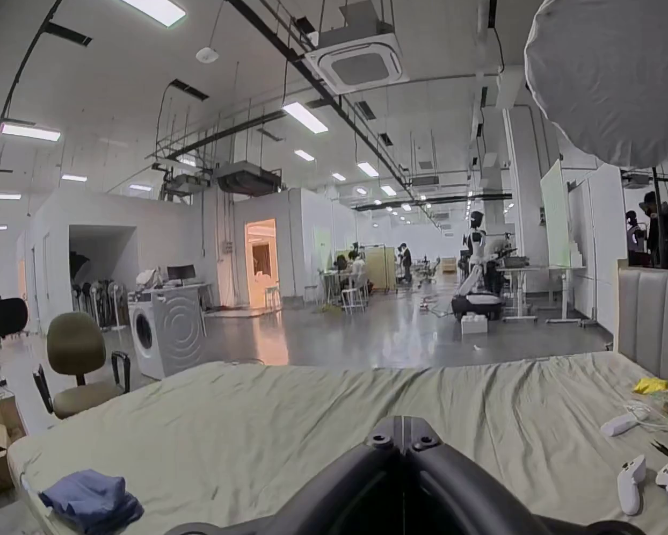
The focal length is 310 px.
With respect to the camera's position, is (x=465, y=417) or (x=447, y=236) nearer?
(x=465, y=417)

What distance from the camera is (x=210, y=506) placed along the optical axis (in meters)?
0.447

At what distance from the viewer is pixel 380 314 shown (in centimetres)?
536.2

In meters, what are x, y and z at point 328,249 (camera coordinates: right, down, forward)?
(-0.159, -0.482, 8.214)

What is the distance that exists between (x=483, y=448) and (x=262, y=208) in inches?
319.86

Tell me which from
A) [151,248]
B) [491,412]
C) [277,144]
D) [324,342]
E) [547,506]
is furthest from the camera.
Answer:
[277,144]

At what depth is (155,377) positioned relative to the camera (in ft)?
8.432

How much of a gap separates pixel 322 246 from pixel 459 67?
5.461 metres

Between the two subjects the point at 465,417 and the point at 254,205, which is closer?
the point at 465,417

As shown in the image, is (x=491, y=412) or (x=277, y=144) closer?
(x=491, y=412)

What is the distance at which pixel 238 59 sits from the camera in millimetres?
5145

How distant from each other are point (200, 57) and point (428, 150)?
6.489 metres

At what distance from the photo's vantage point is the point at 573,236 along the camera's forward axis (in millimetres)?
3291

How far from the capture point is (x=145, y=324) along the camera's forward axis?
2606 millimetres

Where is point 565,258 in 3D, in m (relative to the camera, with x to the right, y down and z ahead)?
(2.912, -0.166, 3.106)

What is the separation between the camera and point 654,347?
1.802ft

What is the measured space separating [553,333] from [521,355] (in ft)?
2.961

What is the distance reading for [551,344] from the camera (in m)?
2.378

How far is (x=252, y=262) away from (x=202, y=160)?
3.048 metres

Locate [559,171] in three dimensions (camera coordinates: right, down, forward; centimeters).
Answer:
(286.0, -134.5, 310.0)

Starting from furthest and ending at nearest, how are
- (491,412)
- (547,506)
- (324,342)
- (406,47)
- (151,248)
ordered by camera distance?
(151,248) > (406,47) > (324,342) > (491,412) > (547,506)

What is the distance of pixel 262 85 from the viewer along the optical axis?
5985 mm

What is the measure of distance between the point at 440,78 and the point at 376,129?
2507mm
